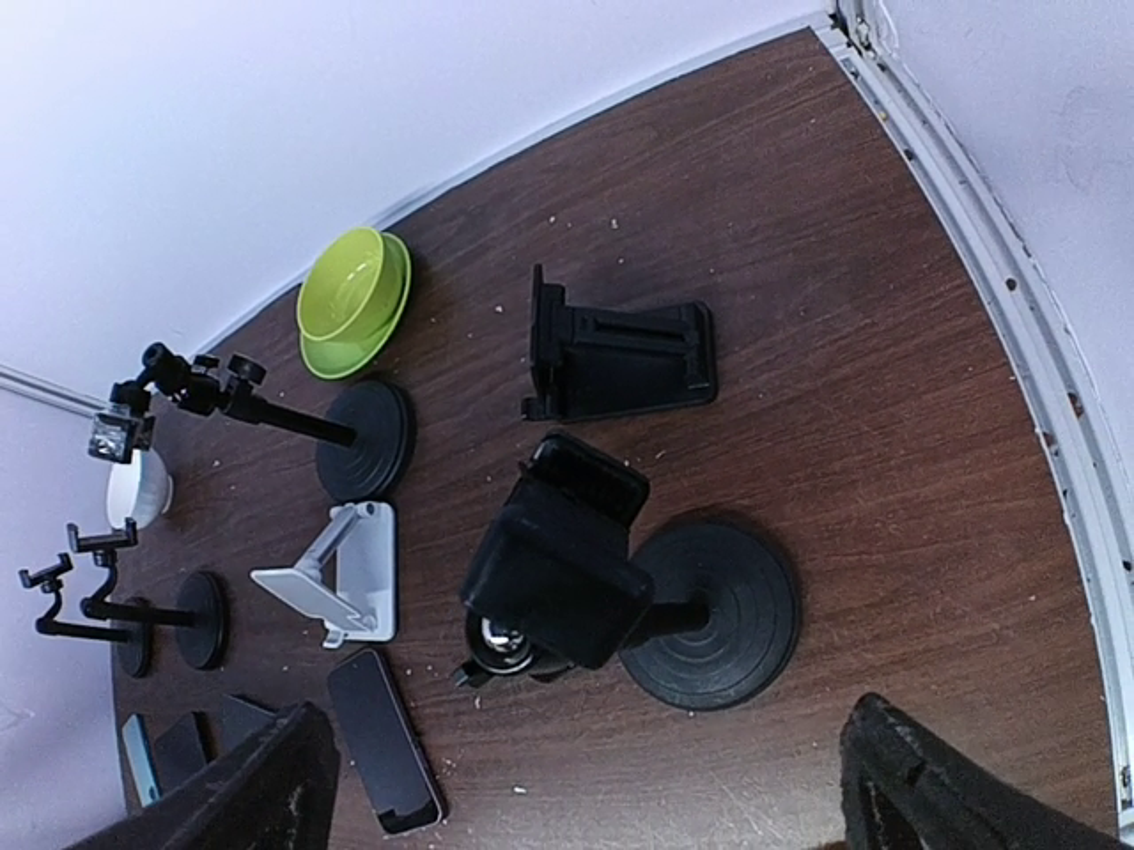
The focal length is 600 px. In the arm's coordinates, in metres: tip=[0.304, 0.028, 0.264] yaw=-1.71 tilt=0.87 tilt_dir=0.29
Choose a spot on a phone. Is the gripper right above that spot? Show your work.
Phone: at (387, 757)
Going straight down, the gripper lands at: (784, 658)
Gap right in the image ~ -0.296 m
Gap up in the image ~ -0.082 m
Image right, in the arm's axes = (cos(yaw), sin(yaw)) = (cos(-1.71), sin(-1.71)) = (-0.139, -0.990)
Image up, in the arm's axes = (-sin(yaw), cos(yaw)) = (0.990, -0.139)
Move = gap right * image right + gap up * image up = -0.296 * (-0.139, -0.990) + (-0.082) * (0.990, -0.139) = (-0.040, 0.304) m
Goal = tip + move = (0.304, 0.028) + (-0.040, 0.304) = (0.264, 0.332) m
Length of the move = sqrt((-0.040)**2 + 0.304**2) = 0.307 m
Lined up (within 0.02 m)? 0.307 >= 0.02, so no
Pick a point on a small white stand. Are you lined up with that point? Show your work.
Small white stand: at (357, 611)
Going straight down, the gripper lands at: (784, 658)
Gap right in the image ~ -0.286 m
Gap up in the image ~ 0.033 m
Image right, in the arm's axes = (cos(yaw), sin(yaw)) = (cos(-1.71), sin(-1.71)) = (-0.139, -0.990)
Image up, in the arm's axes = (-sin(yaw), cos(yaw)) = (0.990, -0.139)
Move = gap right * image right + gap up * image up = -0.286 * (-0.139, -0.990) + 0.033 * (0.990, -0.139) = (0.072, 0.279) m
Goal = tip + move = (0.304, 0.028) + (0.072, 0.279) = (0.376, 0.307) m
Length of the move = sqrt(0.072**2 + 0.279**2) = 0.288 m
Lined up (within 0.02 m)? 0.288 >= 0.02, so no
